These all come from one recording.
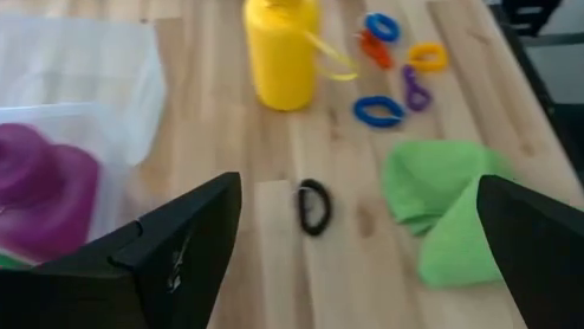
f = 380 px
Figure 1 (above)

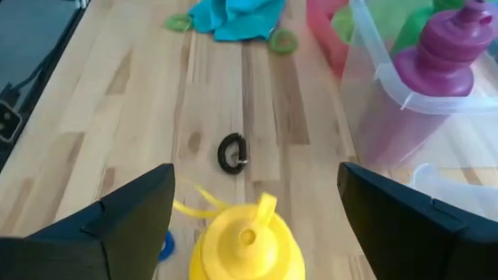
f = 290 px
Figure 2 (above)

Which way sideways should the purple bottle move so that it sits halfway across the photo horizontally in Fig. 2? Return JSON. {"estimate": "left"}
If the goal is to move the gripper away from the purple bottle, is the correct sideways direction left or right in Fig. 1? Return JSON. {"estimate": "right"}
